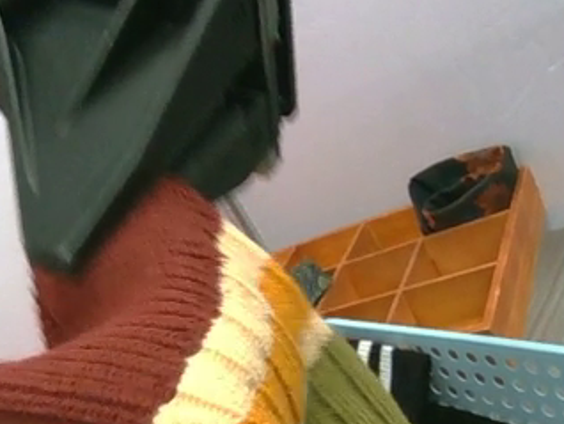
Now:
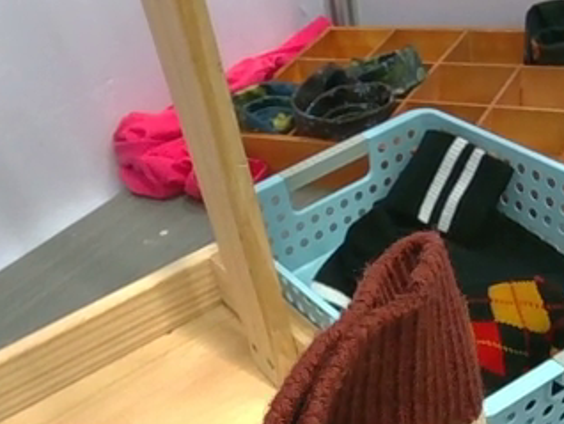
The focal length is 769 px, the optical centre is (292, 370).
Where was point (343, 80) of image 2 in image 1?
hidden
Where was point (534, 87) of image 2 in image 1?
[444, 253]
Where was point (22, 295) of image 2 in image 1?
out of view
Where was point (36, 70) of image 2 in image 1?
out of view
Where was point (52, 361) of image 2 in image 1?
out of view
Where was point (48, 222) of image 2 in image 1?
out of view
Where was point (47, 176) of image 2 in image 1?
out of view
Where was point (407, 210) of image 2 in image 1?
out of view
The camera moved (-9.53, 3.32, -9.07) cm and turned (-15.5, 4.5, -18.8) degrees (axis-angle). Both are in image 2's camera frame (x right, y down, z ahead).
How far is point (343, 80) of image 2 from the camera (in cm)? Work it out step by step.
Same point in image 1: hidden, so can't triangulate
Depth by eye ≈ 73.6 cm
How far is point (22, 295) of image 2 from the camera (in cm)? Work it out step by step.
Same point in image 1: out of view, so can't triangulate
Depth by eye ≈ 69.6 cm
